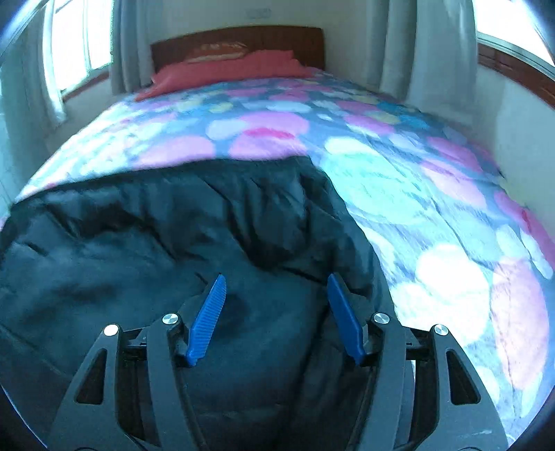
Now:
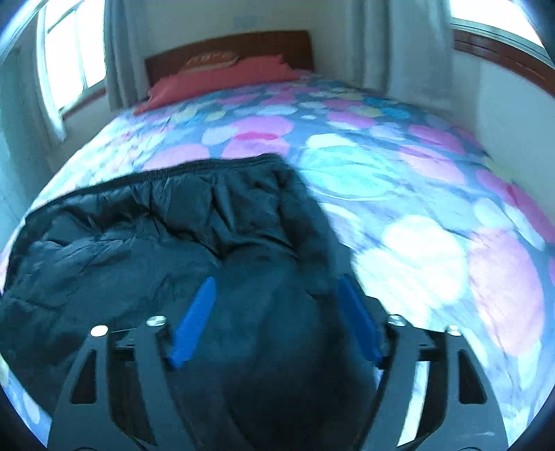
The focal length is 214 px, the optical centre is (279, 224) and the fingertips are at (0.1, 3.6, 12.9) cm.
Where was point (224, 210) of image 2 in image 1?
[240, 224]
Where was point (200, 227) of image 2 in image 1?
[209, 244]
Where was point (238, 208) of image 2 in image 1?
[257, 223]
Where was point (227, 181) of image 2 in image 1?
[244, 187]
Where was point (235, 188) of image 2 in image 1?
[254, 197]
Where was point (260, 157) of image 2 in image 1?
[286, 160]
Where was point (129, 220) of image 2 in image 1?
[117, 231]
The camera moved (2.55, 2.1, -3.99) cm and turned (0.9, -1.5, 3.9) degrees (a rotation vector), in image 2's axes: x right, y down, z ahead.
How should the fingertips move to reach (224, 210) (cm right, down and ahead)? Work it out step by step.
In image 1: (240, 224)
Lens distortion: small
Without the rotation = (240, 224) rotated by (-0.9, 1.5, -3.9) degrees = (246, 230)
Parallax in x = 246 − 224 = 22 px
Pixels from centre = 246 − 279 = -33 px
Depth = (focal length × move right − pixels from centre × move ahead) ÷ parallax = (214 × 2.55 − (-33) × (-3.99)) ÷ 22 = (545.7 − 131.67) ÷ 22 = 414.03 ÷ 22 = 18.8 cm
Right of the camera ≈ -5.0 cm
Down from the camera ≈ -1.3 cm
Offset = (right, down, depth) − fingertips = (-5.0, -1.3, 18.8) − (0.1, 3.6, 12.9) = (-5.1, -4.9, 5.9) cm
Between the fingers? no
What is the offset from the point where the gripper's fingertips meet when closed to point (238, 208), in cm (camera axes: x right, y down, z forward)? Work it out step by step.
In image 1: (257, 223)
Lens distortion: small
Without the rotation = (257, 223) rotated by (-0.9, 1.5, -3.9) degrees = (263, 228)
Parallax in x = 263 − 238 = 25 px
Pixels from centre = 263 − 279 = -16 px
Depth = (focal length × move right − pixels from centre × move ahead) ÷ parallax = (214 × 2.55 − (-16) × (-3.99)) ÷ 25 = (545.7 − 63.84) ÷ 25 = 481.86 ÷ 25 = 19.3 cm
Right of the camera = (x − centre x) × depth ÷ focal length = (238 − 279) × 19.3 ÷ 214 = -3.7 cm
Down from the camera = (y − centre y) × depth ÷ focal length = (208 − 224) × 19.3 ÷ 214 = -1.4 cm
Offset = (right, down, depth) − fingertips = (-3.7, -1.4, 19.3) − (0.1, 3.6, 12.9) = (-3.8, -5.0, 6.4) cm
Between the fingers? no
